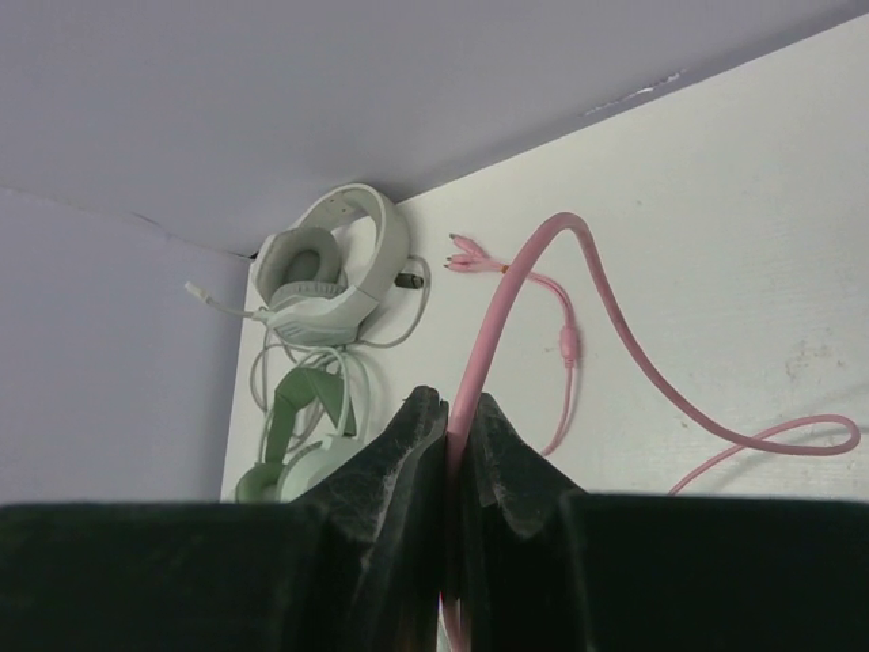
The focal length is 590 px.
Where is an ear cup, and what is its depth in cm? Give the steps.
Pixel: (300, 257)
Edge pixels: (253, 278), (336, 247)
Span in pixels = √((336 - 253)² + (278 - 247)²) = 89 px
True span ≈ 10.8 cm
Depth = focal length · true span / span in pixels = 590 · 10.8 / 89 = 71.6 cm
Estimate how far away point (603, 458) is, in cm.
46.1
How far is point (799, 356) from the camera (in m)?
0.383
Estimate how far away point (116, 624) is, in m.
0.029
